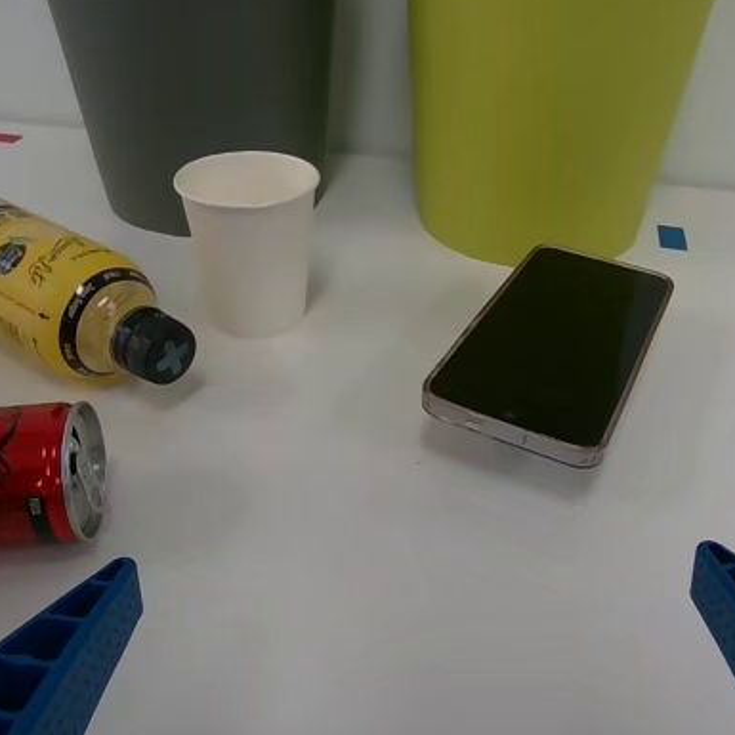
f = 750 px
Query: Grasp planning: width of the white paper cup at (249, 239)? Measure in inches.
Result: Approximately 2.4 in.
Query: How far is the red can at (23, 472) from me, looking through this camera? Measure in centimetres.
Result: Depth: 25.4 cm.
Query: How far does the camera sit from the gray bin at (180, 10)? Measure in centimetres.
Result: I'd estimate 41.3 cm.
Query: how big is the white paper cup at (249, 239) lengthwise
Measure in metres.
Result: I'd say 0.100 m.
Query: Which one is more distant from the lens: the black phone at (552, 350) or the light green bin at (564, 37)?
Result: The light green bin is the farther one.
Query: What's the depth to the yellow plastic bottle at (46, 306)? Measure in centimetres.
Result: Looks like 33.4 cm.
